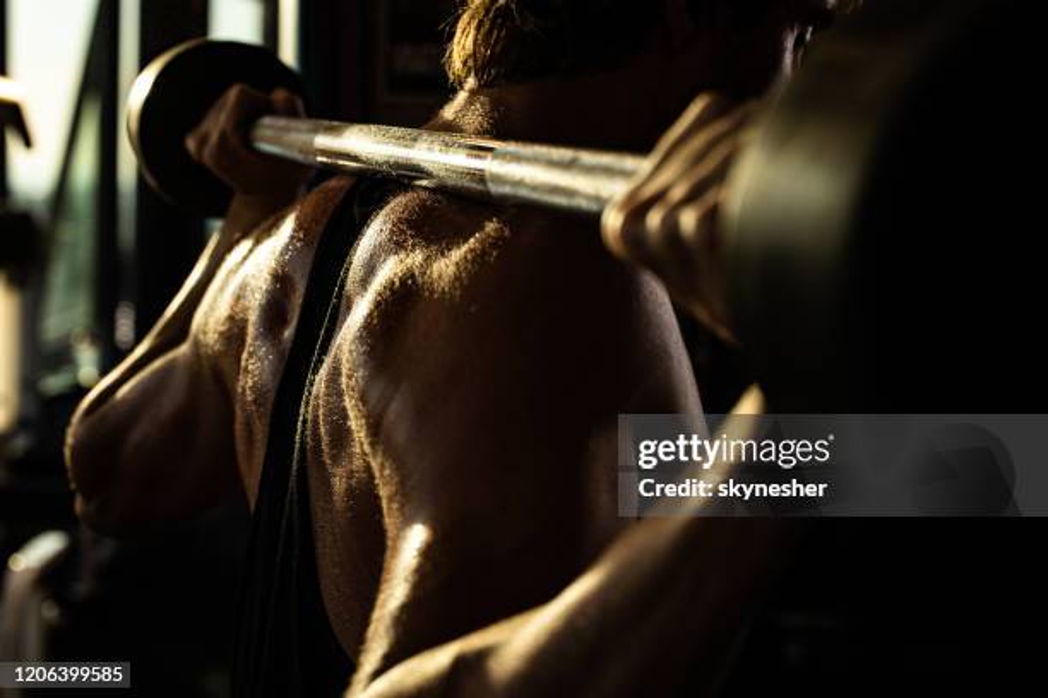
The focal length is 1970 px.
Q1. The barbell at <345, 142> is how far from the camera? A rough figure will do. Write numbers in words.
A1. six feet

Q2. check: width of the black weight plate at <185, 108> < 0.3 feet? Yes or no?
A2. no

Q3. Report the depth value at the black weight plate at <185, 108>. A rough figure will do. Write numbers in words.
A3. eight feet

